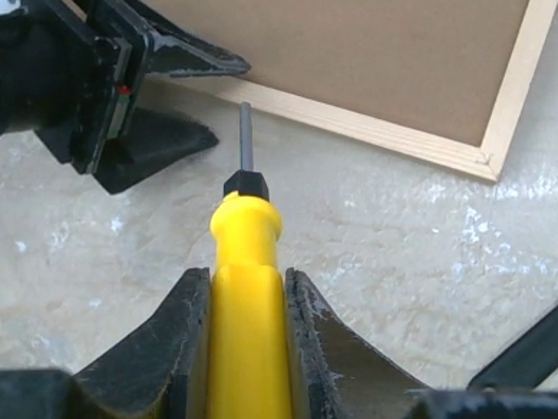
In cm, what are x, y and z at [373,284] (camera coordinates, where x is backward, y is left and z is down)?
(-37.0, -5.5, 4.4)

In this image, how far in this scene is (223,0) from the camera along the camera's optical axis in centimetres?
39.0

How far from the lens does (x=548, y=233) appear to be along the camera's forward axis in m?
0.347

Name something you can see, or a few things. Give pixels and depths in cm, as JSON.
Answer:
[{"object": "yellow screwdriver", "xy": [248, 299], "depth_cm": 12.0}]

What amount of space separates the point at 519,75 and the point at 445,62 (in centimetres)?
4.1

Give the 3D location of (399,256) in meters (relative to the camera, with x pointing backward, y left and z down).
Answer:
(-0.367, -0.070, 0.027)

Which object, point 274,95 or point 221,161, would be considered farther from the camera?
point 221,161

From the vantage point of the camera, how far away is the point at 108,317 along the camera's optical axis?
1.351 ft

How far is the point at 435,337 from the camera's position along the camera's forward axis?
36.0 cm

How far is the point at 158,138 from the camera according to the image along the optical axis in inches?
14.47

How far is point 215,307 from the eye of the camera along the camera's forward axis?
117 millimetres

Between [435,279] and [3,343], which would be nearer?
[435,279]

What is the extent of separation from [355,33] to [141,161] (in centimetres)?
14.7

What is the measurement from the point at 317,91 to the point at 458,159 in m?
0.092

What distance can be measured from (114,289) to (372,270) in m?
0.170

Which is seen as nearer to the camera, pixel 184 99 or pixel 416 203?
pixel 416 203

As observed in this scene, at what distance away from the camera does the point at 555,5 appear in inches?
13.32

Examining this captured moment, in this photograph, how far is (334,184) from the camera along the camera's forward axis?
378mm
